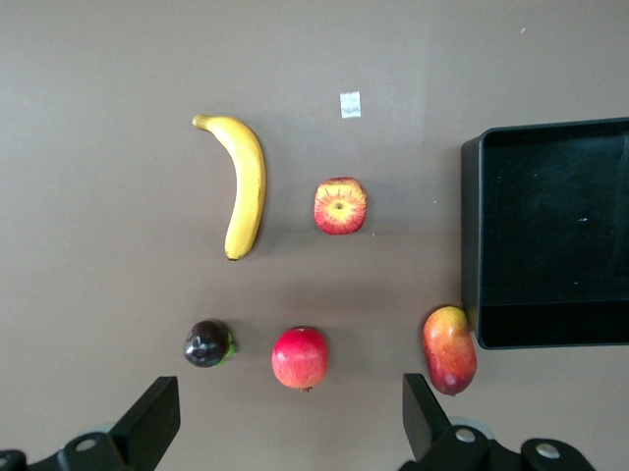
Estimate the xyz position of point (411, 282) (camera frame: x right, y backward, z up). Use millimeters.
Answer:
(128, -519, -58)

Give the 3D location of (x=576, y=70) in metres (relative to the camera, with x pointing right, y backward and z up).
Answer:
(0.306, -0.446, 0.201)

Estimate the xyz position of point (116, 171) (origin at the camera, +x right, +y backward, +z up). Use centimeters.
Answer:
(-27.5, -51.8, 9.4)

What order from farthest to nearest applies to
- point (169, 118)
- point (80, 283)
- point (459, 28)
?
point (80, 283) > point (169, 118) > point (459, 28)

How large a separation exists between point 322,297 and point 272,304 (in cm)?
7.2

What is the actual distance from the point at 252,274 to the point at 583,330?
1.360ft

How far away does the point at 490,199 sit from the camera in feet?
1.589

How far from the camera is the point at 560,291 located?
0.503 m

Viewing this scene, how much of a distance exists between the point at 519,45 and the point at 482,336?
34.6 centimetres

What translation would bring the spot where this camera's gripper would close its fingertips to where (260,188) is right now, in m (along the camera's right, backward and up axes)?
(-0.060, -0.313, 0.126)

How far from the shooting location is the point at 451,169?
0.483 meters

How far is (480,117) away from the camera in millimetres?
466

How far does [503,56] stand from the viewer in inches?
17.67

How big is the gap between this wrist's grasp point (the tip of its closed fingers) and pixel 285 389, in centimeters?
44.0

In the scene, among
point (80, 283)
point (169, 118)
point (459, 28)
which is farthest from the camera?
point (80, 283)

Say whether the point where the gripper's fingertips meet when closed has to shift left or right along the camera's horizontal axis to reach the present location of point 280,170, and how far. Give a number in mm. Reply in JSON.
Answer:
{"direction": "left", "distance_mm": 38}

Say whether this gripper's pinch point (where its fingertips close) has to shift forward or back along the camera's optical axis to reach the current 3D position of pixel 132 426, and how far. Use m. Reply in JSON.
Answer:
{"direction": "back", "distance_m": 0.050}

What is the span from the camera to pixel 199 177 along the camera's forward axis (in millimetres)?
511

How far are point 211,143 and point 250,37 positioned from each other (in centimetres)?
13.9

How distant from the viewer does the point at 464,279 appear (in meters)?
0.496

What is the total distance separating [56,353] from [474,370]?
620mm

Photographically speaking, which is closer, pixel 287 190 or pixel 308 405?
pixel 287 190

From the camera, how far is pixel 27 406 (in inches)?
24.33

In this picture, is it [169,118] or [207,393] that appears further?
[207,393]

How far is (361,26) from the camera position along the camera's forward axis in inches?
17.85

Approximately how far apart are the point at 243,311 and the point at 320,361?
0.135 meters

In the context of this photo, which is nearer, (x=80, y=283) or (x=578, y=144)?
(x=578, y=144)
